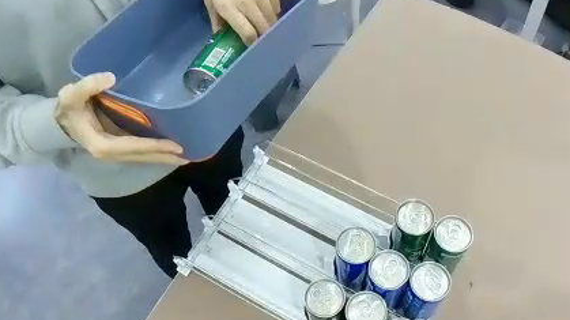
Edge to edge, how wide is the cans?
around 5.0 cm

Tell me the distance between the cans at [388, 275] and the dispenser at [271, 214].
around 26.5 cm

Which is further into the scene, the blue bin or the dispenser?
the dispenser

